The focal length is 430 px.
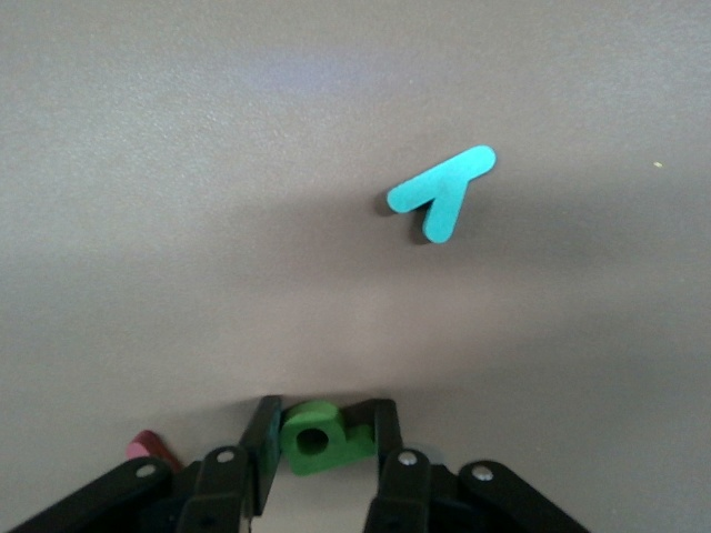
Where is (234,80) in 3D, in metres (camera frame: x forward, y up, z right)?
(0.134, 0.059, -0.039)

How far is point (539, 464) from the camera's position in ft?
0.525

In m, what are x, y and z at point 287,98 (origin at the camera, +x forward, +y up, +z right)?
(0.135, 0.054, -0.022)

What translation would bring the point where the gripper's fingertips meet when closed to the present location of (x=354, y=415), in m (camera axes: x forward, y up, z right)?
(-0.007, 0.006, 0.010)

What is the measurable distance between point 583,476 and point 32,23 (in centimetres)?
24.3

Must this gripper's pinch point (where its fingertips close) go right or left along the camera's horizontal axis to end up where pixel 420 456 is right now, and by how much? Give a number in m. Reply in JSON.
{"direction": "right", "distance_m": 0.028}

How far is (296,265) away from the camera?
0.478ft

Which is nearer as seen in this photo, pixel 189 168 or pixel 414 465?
pixel 414 465

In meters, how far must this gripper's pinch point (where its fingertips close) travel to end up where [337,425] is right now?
0.017

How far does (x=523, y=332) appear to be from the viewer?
0.492 feet

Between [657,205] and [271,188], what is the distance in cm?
12.7

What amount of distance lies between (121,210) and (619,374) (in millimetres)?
182

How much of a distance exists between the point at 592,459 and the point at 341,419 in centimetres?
9.6

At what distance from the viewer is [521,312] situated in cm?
14.8

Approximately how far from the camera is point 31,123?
5.40 inches

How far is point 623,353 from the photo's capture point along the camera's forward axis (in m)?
0.151

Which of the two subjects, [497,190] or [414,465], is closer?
[414,465]

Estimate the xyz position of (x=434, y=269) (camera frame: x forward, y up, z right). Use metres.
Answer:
(0.146, 0.000, 0.026)

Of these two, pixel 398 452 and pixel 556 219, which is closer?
pixel 398 452

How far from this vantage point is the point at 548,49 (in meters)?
0.132

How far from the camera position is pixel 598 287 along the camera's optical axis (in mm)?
146

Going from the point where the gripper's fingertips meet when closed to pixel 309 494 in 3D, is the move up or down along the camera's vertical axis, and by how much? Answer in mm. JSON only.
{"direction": "down", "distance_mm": 27}

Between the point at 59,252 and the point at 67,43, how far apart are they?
0.219 feet

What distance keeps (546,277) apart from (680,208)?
49mm

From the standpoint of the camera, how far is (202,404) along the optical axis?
156mm
